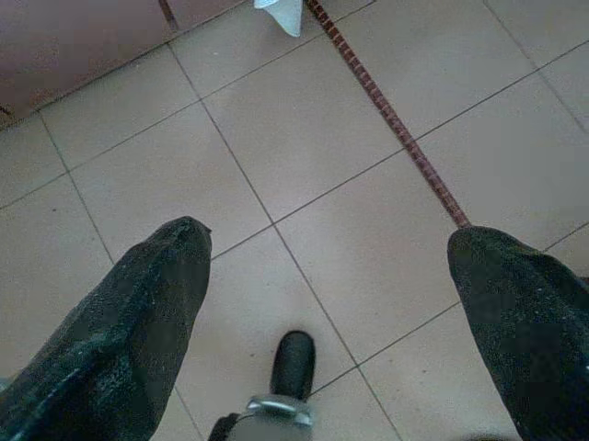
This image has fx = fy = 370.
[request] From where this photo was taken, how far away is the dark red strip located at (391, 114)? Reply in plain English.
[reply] The dark red strip located at (391, 114) appears at a camera distance of 73.1 cm.
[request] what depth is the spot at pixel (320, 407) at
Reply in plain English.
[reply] The z-distance from the camera to the spot at pixel (320, 407) is 64.6 cm.
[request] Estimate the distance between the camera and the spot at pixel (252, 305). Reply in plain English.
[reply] The picture puts the spot at pixel (252, 305) at a depth of 68.0 cm.
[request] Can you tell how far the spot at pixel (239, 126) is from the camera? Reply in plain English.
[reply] From the look of it, the spot at pixel (239, 126) is 73.5 cm from the camera.
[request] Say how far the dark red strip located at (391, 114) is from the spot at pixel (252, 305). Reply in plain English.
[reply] Taking depth into account, the dark red strip located at (391, 114) and the spot at pixel (252, 305) are 46.3 cm apart.
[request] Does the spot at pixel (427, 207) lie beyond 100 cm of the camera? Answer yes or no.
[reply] no
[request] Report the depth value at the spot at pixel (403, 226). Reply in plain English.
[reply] Relative to the camera, the spot at pixel (403, 226) sits at a depth of 69.5 cm.
